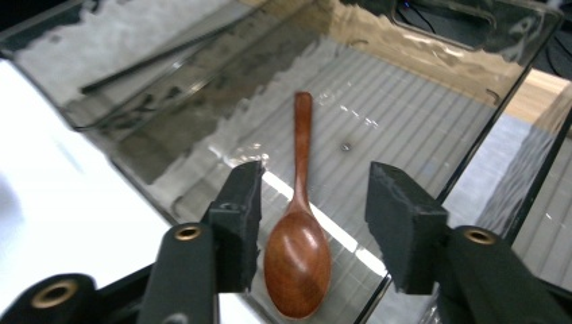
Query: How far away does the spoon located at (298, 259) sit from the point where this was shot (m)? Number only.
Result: 0.172
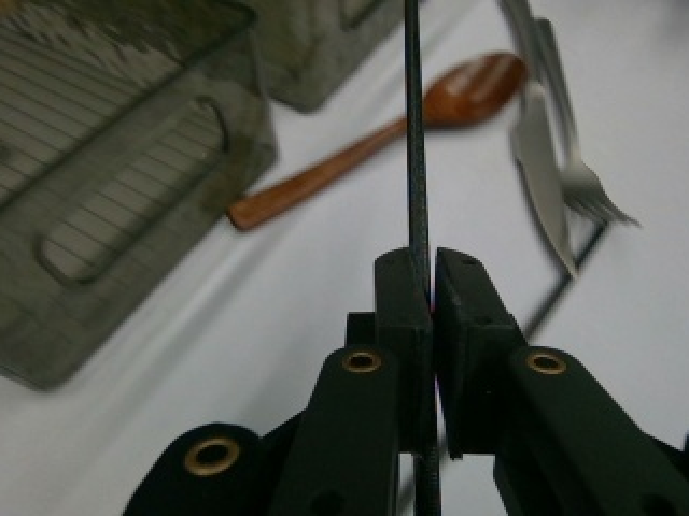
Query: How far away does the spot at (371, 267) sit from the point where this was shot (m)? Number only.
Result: 0.217
